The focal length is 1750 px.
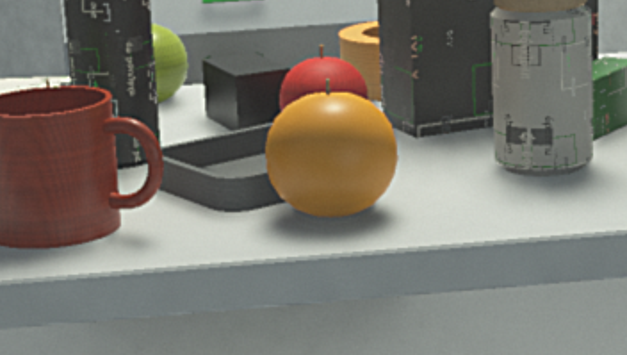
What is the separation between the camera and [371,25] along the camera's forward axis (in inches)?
58.65

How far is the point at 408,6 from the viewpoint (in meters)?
1.273

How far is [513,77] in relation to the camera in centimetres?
116.1

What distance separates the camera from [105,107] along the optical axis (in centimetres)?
108.2

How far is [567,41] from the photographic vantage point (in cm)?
115.0

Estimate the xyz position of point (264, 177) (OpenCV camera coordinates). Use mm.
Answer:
(-32, 0, 1133)

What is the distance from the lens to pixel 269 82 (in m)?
1.335

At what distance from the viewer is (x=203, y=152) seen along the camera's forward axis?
1.233 metres

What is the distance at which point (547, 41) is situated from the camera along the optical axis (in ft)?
3.762

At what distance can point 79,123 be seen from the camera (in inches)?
41.83

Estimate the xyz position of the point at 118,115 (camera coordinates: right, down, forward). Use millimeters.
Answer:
(-139, -44, 1237)
